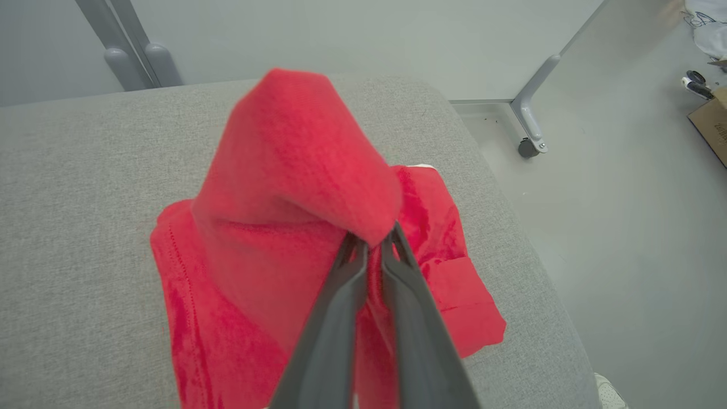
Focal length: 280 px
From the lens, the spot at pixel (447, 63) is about 74.2 centimeters away.
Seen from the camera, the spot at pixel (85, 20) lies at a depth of 42.7 centimeters.
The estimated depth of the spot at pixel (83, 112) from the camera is 28.1 centimeters.
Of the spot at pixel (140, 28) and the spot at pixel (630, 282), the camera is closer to the spot at pixel (140, 28).
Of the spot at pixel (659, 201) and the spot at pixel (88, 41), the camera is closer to the spot at pixel (88, 41).
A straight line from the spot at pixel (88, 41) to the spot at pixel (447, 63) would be 75.4 centimeters long.
